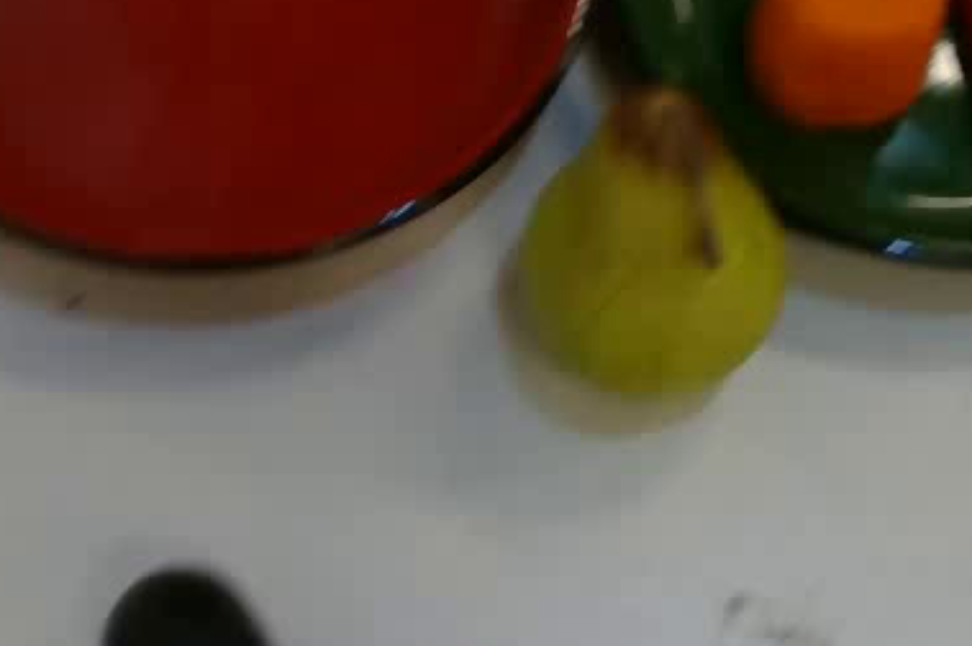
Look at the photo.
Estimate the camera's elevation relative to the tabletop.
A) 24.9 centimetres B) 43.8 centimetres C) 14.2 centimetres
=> B
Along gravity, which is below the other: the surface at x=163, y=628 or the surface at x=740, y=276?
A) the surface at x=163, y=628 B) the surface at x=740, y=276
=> A
